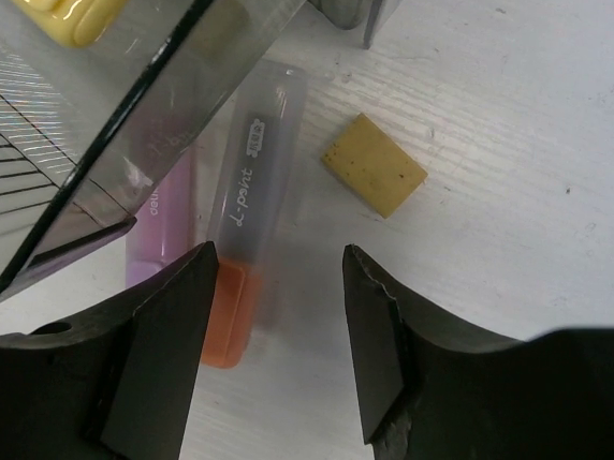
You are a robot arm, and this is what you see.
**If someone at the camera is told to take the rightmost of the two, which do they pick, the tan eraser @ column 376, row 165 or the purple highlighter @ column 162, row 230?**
The tan eraser

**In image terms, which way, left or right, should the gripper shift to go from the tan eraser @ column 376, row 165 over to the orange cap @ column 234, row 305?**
Left

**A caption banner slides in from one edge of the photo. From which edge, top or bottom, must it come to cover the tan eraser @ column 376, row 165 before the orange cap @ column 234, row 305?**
Top

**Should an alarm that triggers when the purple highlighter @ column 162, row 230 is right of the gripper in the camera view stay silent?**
Yes

